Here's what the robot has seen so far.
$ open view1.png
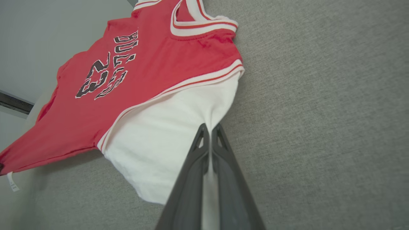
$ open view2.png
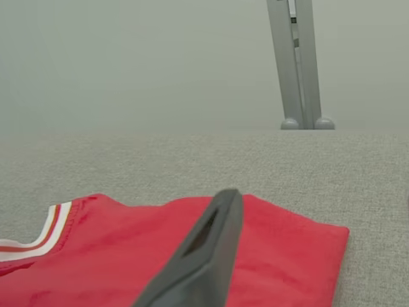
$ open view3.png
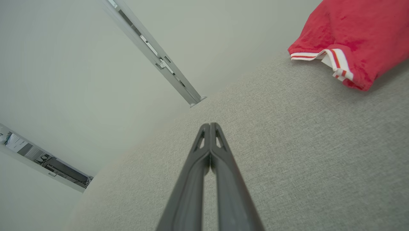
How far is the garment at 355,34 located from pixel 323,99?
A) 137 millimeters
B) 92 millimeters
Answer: B) 92 millimeters
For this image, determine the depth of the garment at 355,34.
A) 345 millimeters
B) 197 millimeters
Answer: B) 197 millimeters
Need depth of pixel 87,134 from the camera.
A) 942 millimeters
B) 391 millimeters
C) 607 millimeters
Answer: A) 942 millimeters
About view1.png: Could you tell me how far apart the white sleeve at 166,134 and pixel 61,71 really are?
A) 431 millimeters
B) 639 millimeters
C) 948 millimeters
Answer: A) 431 millimeters
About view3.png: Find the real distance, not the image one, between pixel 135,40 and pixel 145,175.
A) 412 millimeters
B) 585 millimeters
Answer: B) 585 millimeters
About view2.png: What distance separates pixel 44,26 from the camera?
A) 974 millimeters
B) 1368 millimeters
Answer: A) 974 millimeters
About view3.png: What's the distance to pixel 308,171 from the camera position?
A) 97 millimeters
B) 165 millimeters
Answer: B) 165 millimeters
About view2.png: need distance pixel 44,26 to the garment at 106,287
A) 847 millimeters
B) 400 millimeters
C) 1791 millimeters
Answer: A) 847 millimeters
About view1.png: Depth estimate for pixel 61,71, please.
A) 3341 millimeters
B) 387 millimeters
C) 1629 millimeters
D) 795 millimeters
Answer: B) 387 millimeters
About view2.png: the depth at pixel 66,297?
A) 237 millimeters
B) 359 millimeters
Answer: A) 237 millimeters
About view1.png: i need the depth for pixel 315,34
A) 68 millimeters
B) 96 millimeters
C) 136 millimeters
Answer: C) 136 millimeters
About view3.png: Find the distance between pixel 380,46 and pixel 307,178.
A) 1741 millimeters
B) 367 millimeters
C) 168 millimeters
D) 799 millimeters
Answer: C) 168 millimeters
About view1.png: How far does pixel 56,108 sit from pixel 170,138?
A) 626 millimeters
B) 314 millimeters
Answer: B) 314 millimeters
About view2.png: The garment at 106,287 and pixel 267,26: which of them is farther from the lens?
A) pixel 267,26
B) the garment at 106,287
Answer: A) pixel 267,26
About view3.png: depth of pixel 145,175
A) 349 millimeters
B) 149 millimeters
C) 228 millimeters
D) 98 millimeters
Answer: A) 349 millimeters
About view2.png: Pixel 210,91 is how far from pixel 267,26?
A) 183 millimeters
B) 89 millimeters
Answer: A) 183 millimeters
